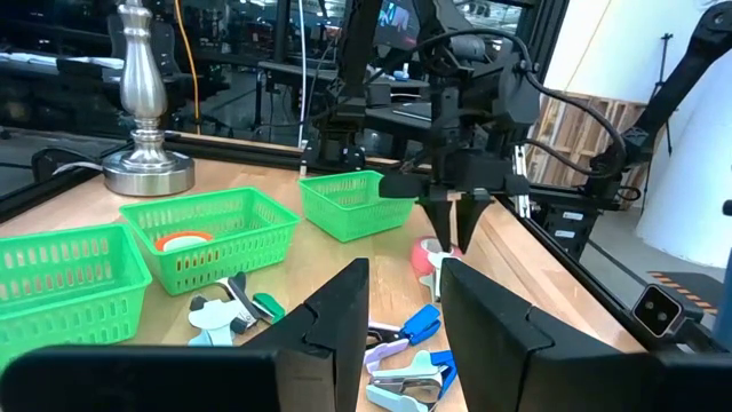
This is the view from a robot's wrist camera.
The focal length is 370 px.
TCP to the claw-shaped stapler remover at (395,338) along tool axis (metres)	0.18
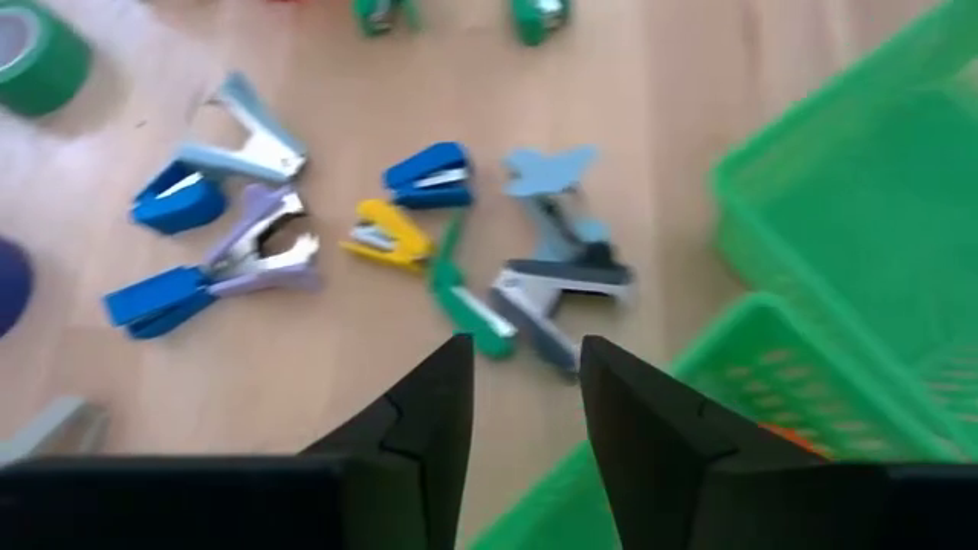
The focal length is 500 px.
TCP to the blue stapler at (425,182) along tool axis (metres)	0.12
